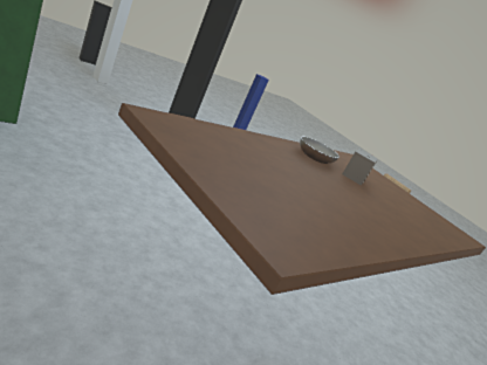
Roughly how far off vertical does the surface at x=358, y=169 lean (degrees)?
0
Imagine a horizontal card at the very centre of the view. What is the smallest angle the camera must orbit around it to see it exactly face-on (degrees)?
69
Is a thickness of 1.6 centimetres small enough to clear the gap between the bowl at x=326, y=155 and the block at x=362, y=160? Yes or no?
Yes
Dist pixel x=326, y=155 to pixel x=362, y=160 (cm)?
9.9
